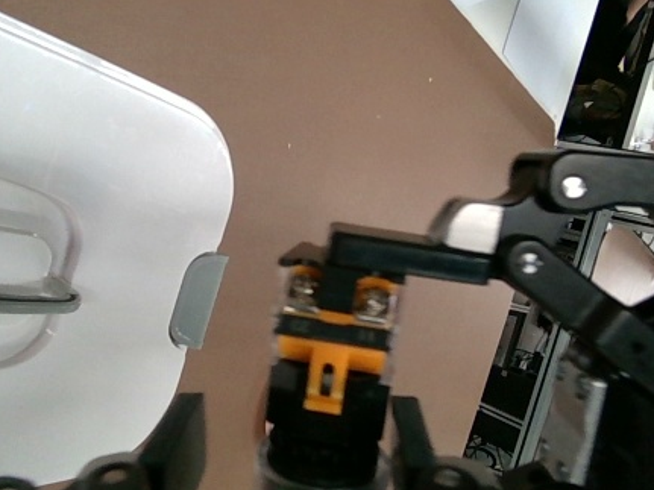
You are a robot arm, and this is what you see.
Query: The surface at <120, 243> — depth? Roughly is fine.
Result: 0.33 metres
Query: Can you measure the surface at <75, 326> to the surface at <78, 428>? Roughly is fine.
Result: 0.07 metres
Query: Say the depth of the surface at <49, 322>. Roughly is fine.
Result: 0.31 metres
